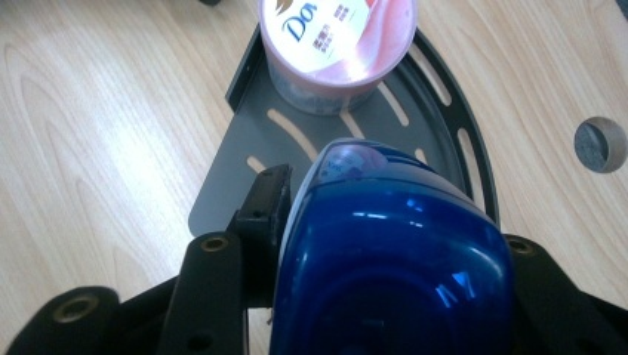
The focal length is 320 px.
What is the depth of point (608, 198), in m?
0.27
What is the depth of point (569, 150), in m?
0.28
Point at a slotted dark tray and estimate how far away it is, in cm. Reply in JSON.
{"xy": [276, 136], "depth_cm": 25.5}
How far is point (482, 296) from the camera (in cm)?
6.3
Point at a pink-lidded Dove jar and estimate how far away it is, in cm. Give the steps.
Pixel: (336, 40)
Endpoints: (267, 57), (402, 57)
Apparent span = 402 - 267 = 135 px
True span: about 8.2 cm
Distance from the camera = focal length * true span / apparent span = 320 * 8.2 / 135 = 19.4 cm
